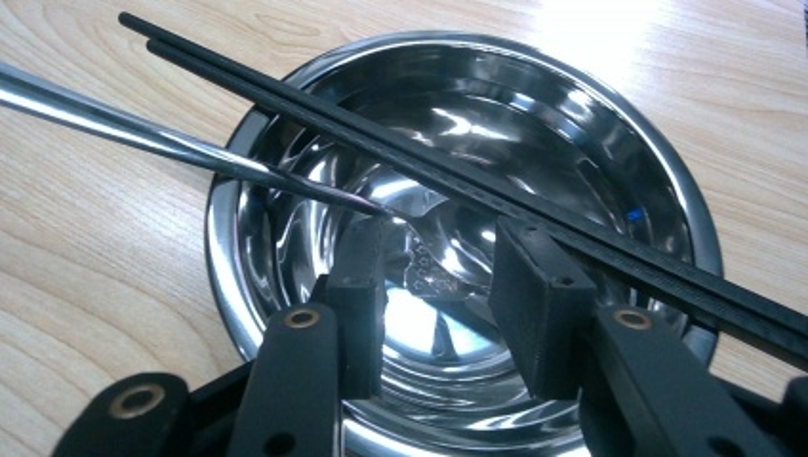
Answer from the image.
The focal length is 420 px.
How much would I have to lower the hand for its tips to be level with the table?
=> 4.3 centimetres
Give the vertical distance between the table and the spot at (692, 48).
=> 0.0 centimetres
